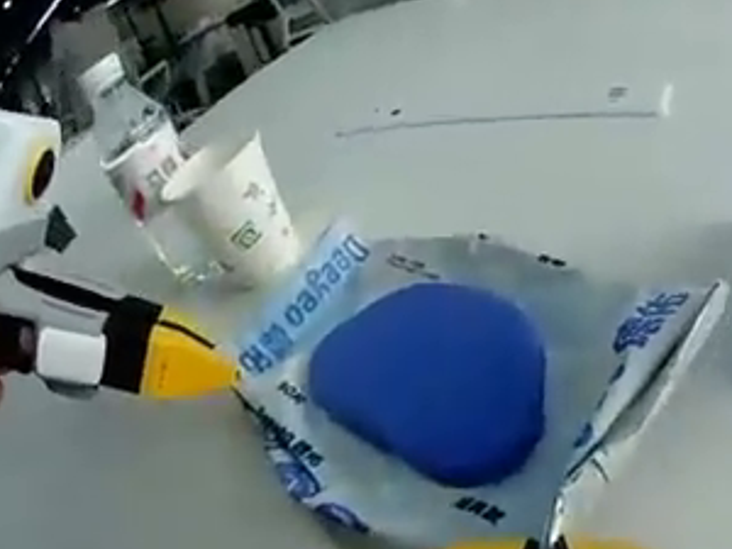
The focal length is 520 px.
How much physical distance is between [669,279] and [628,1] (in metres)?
0.54

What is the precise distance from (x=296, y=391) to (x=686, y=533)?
17.7cm

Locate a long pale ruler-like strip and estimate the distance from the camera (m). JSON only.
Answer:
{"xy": [503, 113], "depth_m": 0.402}

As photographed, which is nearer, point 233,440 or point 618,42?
point 233,440

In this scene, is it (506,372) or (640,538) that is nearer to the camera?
(640,538)

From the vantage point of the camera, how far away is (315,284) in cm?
27.3

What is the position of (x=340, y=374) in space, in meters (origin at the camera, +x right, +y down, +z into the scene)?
(-0.012, 0.043, 0.225)

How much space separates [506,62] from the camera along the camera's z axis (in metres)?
0.49

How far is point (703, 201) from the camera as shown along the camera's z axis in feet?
0.78

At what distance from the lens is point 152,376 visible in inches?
8.21

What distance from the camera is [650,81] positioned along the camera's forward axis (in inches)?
14.21

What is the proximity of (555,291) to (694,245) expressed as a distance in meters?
0.08

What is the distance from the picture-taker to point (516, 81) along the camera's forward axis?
17.55 inches

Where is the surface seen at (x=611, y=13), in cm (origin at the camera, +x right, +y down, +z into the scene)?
(27.7, -33.3, 52.8)

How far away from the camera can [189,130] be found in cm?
82.1

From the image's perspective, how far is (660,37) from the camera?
42.9cm

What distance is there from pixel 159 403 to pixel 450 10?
73.1 centimetres

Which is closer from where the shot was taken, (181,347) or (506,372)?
(506,372)
